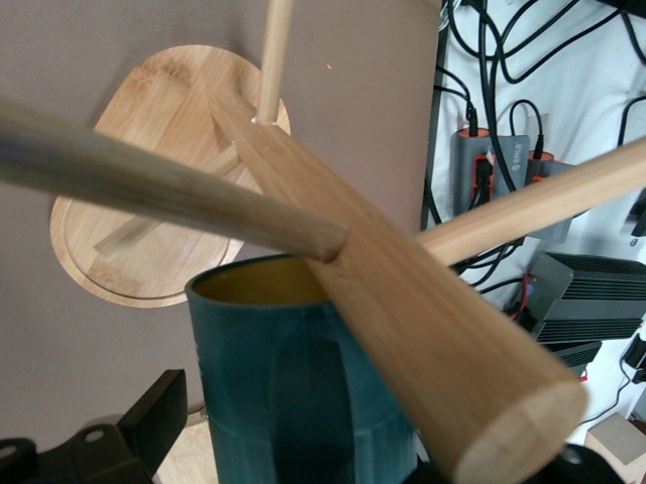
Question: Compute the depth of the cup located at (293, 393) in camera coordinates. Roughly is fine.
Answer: 4 inches

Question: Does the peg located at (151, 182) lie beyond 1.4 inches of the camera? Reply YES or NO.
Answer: YES

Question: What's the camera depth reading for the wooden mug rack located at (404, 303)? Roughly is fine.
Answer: 3 inches

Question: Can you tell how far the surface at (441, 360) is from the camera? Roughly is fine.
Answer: 2 inches

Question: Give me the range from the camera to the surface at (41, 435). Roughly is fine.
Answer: 15 inches

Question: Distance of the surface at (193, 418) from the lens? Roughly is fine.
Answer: 17 inches

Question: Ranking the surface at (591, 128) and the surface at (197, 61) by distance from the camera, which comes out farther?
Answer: the surface at (591, 128)

